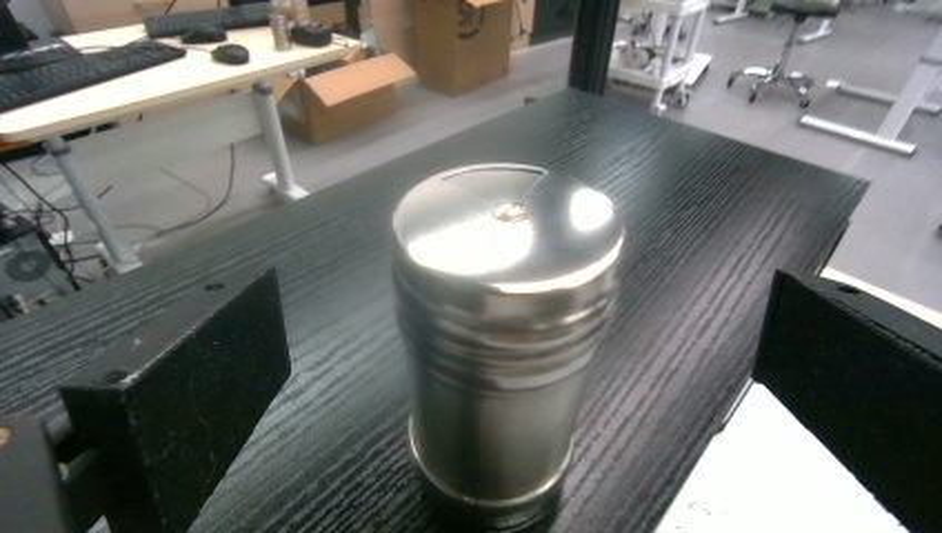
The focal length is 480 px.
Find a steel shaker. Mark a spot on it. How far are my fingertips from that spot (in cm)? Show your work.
Where the fingertips would meet: at (512, 299), depth ≈ 11.4 cm
Steel shaker: at (507, 232), depth ≈ 7.9 cm
Ahead = object depth - fingertip depth = 7.9 - 11.4 = -3.5 cm
Right of the fingertips ≈ -0.4 cm
Down from the fingertips ≈ -1.3 cm
Distance = √(ahead² + right² + down²) = √((-3.5)² + (-0.4)² + (-1.3)²) = 3.8 cm
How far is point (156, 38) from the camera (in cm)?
127.8
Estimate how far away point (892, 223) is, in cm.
178.9
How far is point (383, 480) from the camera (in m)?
0.128
